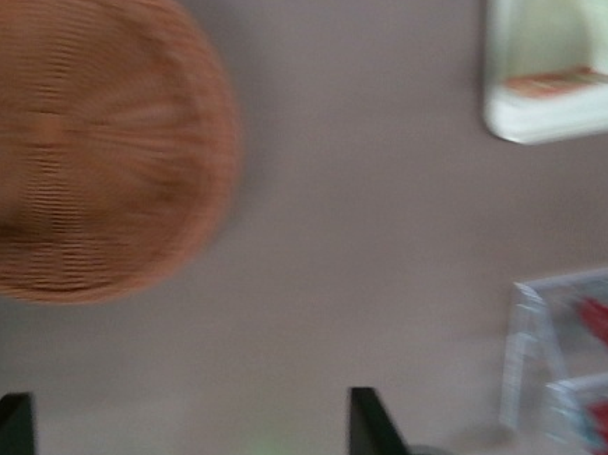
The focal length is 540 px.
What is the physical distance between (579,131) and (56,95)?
1.505 feet

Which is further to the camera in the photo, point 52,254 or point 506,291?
point 506,291

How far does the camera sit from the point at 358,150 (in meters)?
0.488

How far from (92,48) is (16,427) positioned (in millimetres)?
342

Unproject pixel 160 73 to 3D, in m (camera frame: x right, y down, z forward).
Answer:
(-0.114, -0.122, 0.418)

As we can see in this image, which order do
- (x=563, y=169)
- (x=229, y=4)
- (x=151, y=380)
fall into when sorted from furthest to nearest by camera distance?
(x=151, y=380) > (x=563, y=169) > (x=229, y=4)

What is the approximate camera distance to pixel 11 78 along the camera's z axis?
40.7 centimetres

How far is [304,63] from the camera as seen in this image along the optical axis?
1.458 ft

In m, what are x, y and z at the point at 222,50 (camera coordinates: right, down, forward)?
(-0.066, -0.142, 0.429)

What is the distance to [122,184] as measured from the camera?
0.461 metres

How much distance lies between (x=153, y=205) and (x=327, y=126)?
16.8 centimetres

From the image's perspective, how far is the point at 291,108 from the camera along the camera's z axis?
46.1 cm

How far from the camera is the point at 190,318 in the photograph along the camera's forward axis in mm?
555

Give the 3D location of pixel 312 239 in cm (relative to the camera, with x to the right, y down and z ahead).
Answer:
(0.7, 1.1, 52.8)

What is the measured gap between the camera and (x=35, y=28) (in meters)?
0.389

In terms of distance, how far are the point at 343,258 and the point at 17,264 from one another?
302 millimetres

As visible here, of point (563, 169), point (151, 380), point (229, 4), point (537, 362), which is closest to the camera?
point (229, 4)

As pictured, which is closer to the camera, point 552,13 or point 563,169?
point 552,13

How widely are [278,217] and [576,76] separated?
0.267 metres

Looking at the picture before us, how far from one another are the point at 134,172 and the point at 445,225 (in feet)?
0.979

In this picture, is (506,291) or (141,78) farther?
(506,291)

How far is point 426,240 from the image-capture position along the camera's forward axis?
546 mm

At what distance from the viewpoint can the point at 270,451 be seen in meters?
0.667
